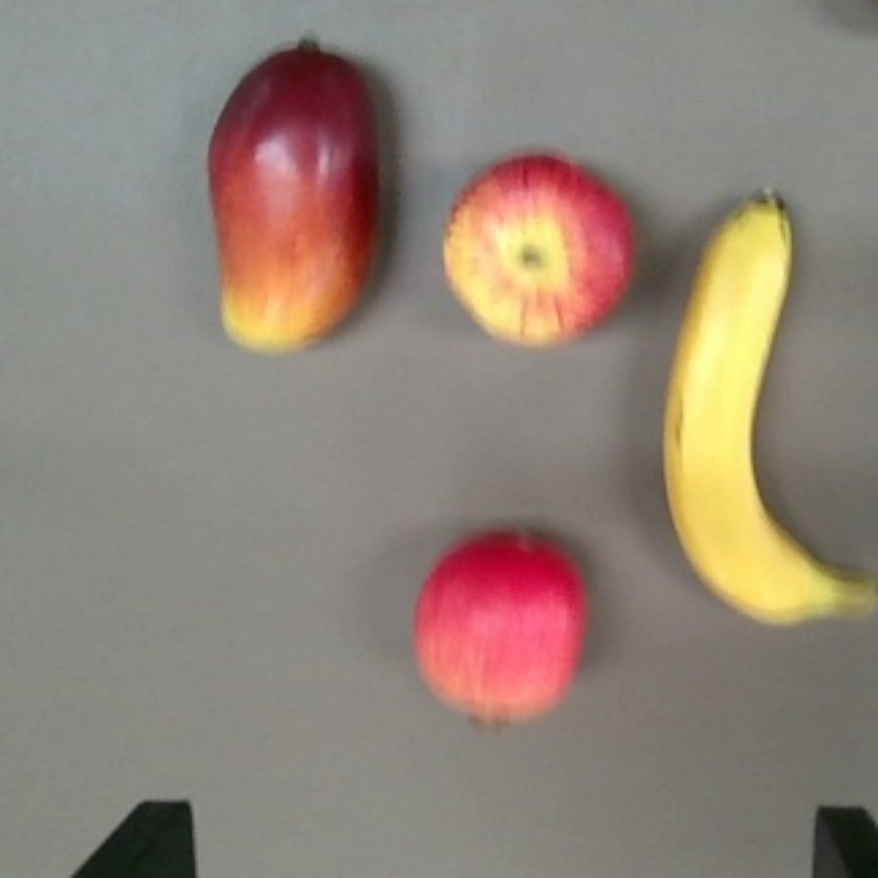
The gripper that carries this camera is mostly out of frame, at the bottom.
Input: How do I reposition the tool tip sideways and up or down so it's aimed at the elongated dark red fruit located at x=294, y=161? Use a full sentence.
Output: To aim the arm at the elongated dark red fruit located at x=294, y=161, jog it 9 cm to the left and 16 cm up.
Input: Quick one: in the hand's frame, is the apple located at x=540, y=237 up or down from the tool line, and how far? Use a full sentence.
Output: In the gripper's frame, the vertical correction needed to align with the apple located at x=540, y=237 is 13 cm up.
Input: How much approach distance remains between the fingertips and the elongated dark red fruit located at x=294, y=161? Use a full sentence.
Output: Measured along the approach axis, the fingertips are short of the elongated dark red fruit located at x=294, y=161 by 25 cm.
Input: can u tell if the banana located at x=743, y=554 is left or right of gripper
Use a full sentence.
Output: In the photo, the banana located at x=743, y=554 is found to the right of the gripper.
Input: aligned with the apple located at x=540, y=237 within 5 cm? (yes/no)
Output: no
